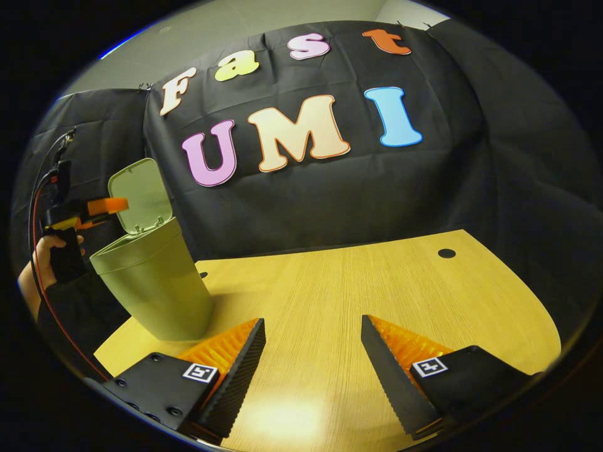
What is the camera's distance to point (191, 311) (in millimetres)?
339

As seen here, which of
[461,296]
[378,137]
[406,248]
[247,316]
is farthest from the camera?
[378,137]

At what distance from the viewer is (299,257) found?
63.2 centimetres

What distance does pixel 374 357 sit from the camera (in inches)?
3.93

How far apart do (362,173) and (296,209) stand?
10.74 inches

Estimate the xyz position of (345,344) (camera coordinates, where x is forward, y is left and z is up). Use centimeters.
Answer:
(27.9, -7.2, -21.8)

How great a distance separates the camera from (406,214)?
66.2 cm

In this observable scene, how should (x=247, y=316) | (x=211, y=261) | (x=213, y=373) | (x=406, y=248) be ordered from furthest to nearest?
(x=211, y=261) > (x=406, y=248) > (x=247, y=316) > (x=213, y=373)

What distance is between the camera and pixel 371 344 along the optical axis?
0.360ft

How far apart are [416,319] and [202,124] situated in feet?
3.423

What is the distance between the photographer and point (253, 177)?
748mm

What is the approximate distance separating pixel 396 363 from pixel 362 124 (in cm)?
73.7

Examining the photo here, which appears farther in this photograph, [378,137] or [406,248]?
[378,137]

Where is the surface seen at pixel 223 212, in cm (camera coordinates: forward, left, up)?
(81.8, 32.1, 7.0)

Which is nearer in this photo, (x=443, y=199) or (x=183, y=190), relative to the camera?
(x=443, y=199)

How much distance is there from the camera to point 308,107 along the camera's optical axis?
63.6 cm

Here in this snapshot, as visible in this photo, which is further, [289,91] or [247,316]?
[289,91]

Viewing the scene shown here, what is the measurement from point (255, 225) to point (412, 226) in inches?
23.40

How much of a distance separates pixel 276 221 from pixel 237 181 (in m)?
0.240

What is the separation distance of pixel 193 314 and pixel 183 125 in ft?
3.012

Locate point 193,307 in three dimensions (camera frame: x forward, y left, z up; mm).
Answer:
(354, 226, -186)

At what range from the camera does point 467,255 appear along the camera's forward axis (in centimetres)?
41.1

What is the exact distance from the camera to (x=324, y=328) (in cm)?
32.7
